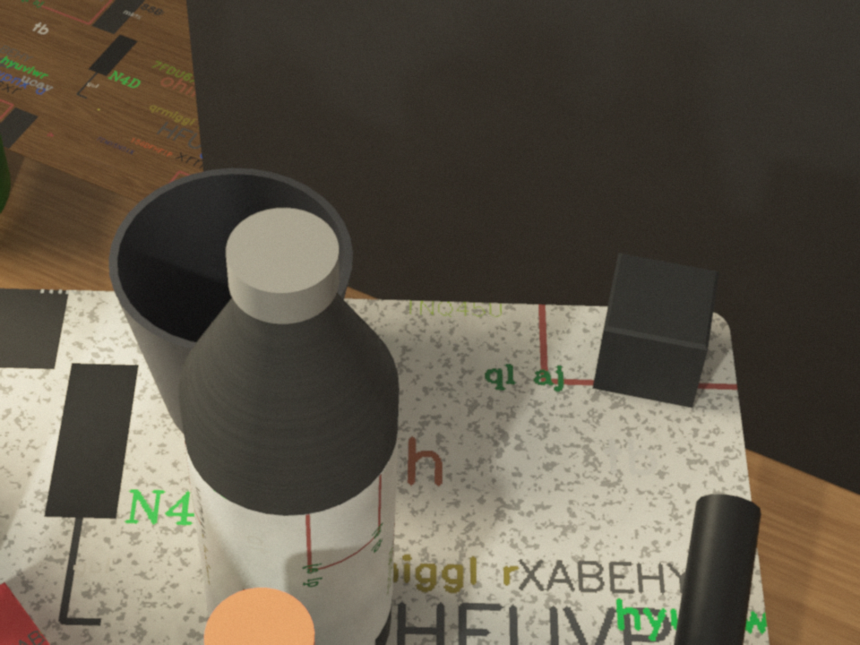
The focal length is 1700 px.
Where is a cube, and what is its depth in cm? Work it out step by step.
Pixel: (656, 331)
Endpoints: (644, 397), (670, 263)
Size in pixels = sqrt((670 - 644)**2 + (397 - 263)**2) = 136 px
True size ~ 5.4 cm
Distance = focal length * true size / size in pixels = 1700 * 5.4 / 136 = 67.5 cm
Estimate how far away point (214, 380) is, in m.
0.479
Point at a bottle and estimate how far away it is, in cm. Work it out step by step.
Pixel: (294, 434)
Endpoints: (182, 423), (398, 428)
Size in pixels = sqrt((398 - 182)**2 + (428 - 423)**2) = 216 px
True size ~ 6.3 cm
Distance = focal length * true size / size in pixels = 1700 * 6.3 / 216 = 49.6 cm
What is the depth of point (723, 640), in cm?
53.8
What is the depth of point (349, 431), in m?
0.482
